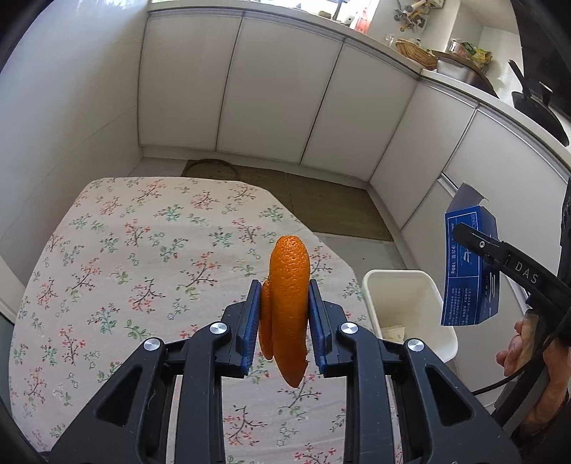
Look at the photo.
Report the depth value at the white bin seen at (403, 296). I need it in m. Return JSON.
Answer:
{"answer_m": 0.482}
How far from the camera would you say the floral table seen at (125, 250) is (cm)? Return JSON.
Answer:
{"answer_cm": 28.9}
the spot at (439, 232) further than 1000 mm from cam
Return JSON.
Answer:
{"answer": false}
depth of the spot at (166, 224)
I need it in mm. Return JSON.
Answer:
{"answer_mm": 345}
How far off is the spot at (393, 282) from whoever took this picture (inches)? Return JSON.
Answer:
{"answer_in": 17.4}
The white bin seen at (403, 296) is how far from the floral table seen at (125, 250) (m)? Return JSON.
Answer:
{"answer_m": 0.606}
